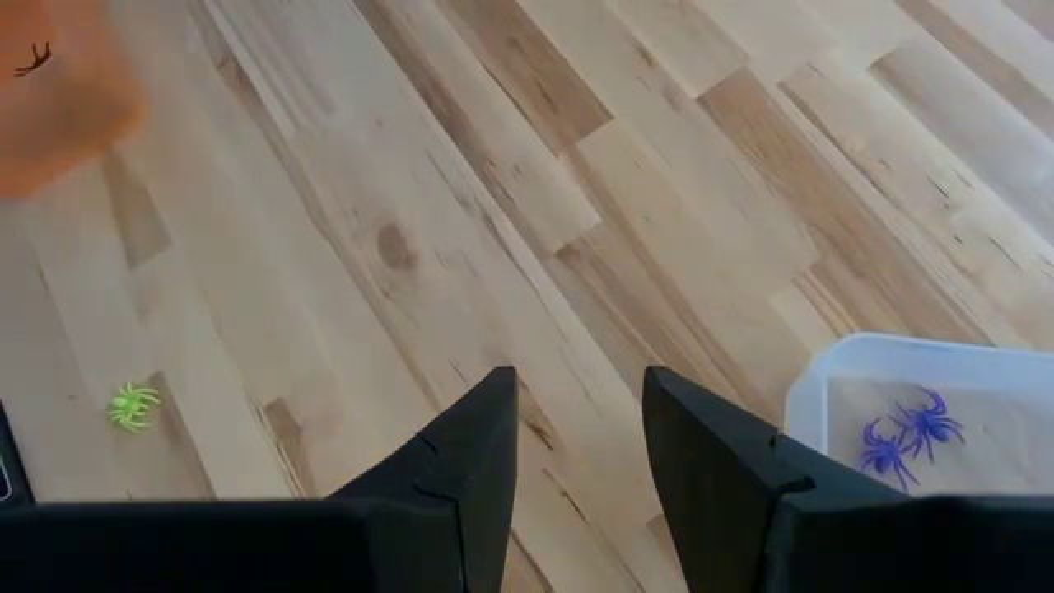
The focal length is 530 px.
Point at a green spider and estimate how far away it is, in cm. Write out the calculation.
Location: (134, 401)
Edges: (123, 427), (143, 386)
Size in pixels = √((143 − 123)² + (427 − 386)²) = 46 px
Actual size ≈ 2.6 cm
Depth = focal length × actual size ÷ size in pixels = 530 × 2.6 ÷ 46 = 30.0 cm
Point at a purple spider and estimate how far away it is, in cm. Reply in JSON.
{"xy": [883, 452], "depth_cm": 25.9}
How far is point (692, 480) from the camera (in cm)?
8.0
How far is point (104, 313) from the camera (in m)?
0.329
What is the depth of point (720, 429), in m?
0.076
